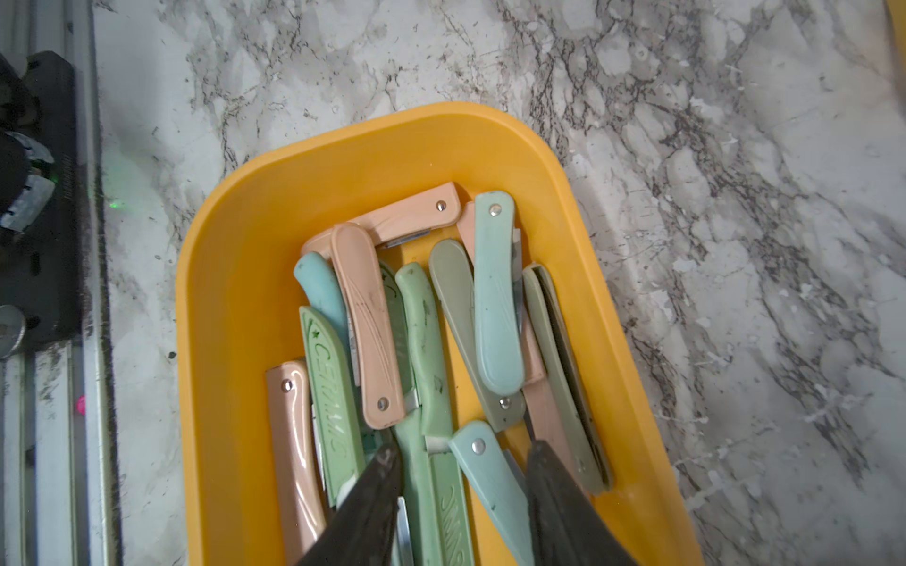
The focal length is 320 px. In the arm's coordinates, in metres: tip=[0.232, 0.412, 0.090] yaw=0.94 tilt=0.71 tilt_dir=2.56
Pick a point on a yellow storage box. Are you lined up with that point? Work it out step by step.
Yellow storage box: pixel (235, 294)
Going straight down, the gripper lands at: (461, 426)
Error right in the image: about -0.105 m
Error up in the image: about 0.055 m
Image right, in the arm's axes = (cos(yaw), sin(yaw)) = (cos(0.94), sin(0.94)) = (0.590, 0.808)
Image up, in the arm's axes = (-sin(yaw), cos(yaw)) = (-0.808, 0.590)
Move = error right * image right + error up * image up = -0.105 * (0.590, 0.808) + 0.055 * (-0.808, 0.590) = (-0.106, -0.052) m
Goal = tip + move = (0.232, 0.412) + (-0.106, -0.052) = (0.126, 0.360) m
Distance to move = sqrt((-0.106)^2 + (-0.052)^2) = 0.118 m
Lined up (within 0.02 m)? 0.118 >= 0.02, so no
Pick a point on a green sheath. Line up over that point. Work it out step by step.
Green sheath: pixel (331, 407)
Going straight down, the gripper lands at: (461, 426)
Error right in the image: about -0.059 m
Error up in the image: about 0.009 m
Image right, in the arm's axes = (cos(yaw), sin(yaw)) = (cos(0.94), sin(0.94)) = (0.590, 0.808)
Image up, in the arm's axes = (-sin(yaw), cos(yaw)) = (-0.808, 0.590)
Move = error right * image right + error up * image up = -0.059 * (0.590, 0.808) + 0.009 * (-0.808, 0.590) = (-0.042, -0.042) m
Goal = tip + move = (0.232, 0.412) + (-0.042, -0.042) = (0.190, 0.370) m
Distance to move = sqrt((-0.042)^2 + (-0.042)^2) = 0.059 m
Lined up before moving (within 0.02 m)? 0.059 >= 0.02, so no
